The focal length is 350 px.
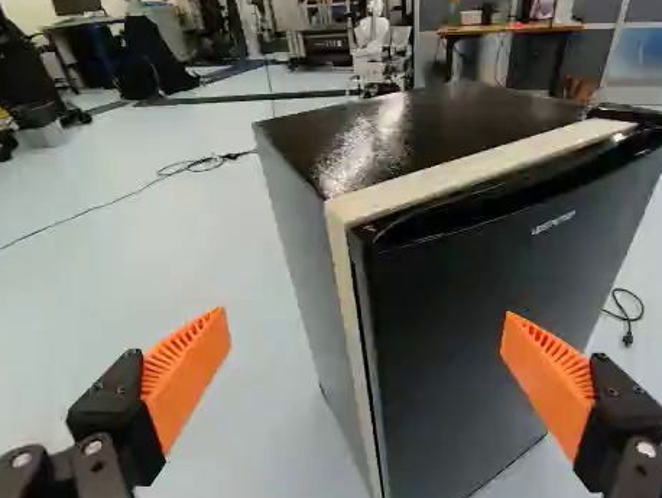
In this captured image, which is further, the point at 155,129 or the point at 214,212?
the point at 155,129

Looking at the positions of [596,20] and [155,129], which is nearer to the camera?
[596,20]

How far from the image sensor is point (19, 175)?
305.8cm

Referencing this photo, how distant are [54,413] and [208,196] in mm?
1464

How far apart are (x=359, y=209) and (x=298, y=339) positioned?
1.014m

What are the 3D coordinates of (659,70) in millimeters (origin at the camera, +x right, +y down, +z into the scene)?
(2897, -1579, 2654)

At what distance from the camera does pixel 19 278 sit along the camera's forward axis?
1.815m

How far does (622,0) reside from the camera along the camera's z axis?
249.8 cm

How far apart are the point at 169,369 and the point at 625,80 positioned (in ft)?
13.555

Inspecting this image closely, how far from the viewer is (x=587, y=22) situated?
267.4 cm

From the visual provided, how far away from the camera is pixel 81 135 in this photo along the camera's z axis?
3956 millimetres

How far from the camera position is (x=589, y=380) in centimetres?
11.8

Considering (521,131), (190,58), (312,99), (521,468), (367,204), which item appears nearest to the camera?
(367,204)

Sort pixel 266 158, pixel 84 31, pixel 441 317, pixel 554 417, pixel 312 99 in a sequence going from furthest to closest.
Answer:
pixel 84 31 → pixel 312 99 → pixel 266 158 → pixel 441 317 → pixel 554 417

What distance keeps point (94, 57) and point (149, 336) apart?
6639 mm

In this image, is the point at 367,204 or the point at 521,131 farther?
the point at 521,131

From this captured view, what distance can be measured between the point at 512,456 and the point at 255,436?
2.222 ft

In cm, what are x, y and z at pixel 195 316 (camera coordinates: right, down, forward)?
(-52.8, 26.6, 144.0)

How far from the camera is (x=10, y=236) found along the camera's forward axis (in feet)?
7.185

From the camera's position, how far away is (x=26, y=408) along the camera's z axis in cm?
119.2

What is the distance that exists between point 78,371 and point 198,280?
51.7 cm

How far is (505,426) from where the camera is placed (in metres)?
0.658

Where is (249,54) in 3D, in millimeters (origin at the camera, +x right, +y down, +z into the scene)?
(-1829, -4399, 7920)
